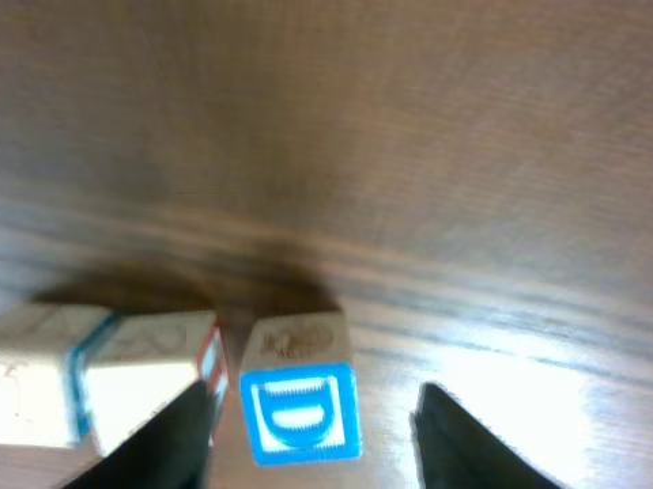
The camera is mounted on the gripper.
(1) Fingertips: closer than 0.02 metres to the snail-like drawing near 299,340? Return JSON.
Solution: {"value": false}
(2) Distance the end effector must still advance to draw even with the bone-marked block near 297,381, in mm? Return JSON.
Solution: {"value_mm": 15}
